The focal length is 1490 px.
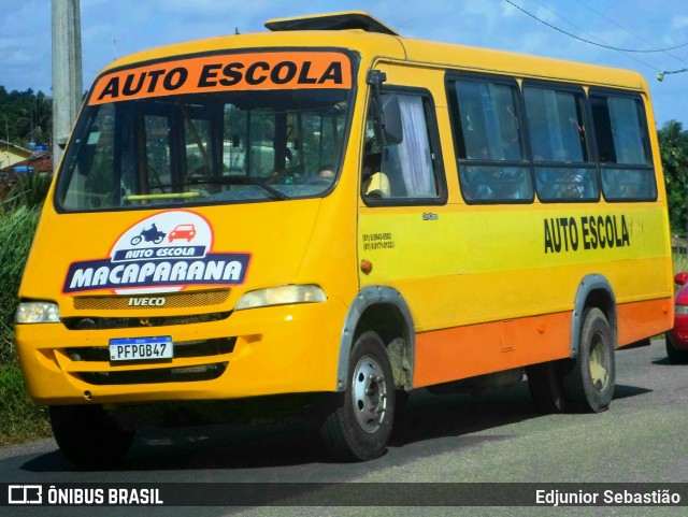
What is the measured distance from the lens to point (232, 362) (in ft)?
29.1

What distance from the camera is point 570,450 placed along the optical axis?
10.0 m

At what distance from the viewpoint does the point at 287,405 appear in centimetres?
927

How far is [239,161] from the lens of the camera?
32.4 ft

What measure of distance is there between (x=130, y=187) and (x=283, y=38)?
4.86ft

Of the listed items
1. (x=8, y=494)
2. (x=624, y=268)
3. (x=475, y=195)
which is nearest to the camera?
(x=8, y=494)

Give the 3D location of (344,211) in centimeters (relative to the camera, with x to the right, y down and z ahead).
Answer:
(0, -30, 947)

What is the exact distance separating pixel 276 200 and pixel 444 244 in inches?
68.1

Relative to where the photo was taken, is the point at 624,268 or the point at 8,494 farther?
the point at 624,268

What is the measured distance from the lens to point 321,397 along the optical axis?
365 inches

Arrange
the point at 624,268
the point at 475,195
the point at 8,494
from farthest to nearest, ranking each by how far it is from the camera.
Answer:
the point at 624,268 → the point at 475,195 → the point at 8,494

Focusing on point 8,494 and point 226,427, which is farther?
point 226,427

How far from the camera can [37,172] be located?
52.0ft

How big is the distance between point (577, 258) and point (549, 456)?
134 inches

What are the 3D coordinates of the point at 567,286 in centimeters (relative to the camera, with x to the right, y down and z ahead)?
(188, 24, 1259)

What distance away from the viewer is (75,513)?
813cm

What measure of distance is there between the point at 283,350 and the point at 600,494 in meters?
2.03

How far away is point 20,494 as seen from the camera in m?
8.73

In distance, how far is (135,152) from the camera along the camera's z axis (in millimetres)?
10203

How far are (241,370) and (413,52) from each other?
3.11 meters

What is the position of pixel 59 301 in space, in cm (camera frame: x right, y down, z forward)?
(-177, 27, 928)

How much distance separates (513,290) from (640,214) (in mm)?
2906
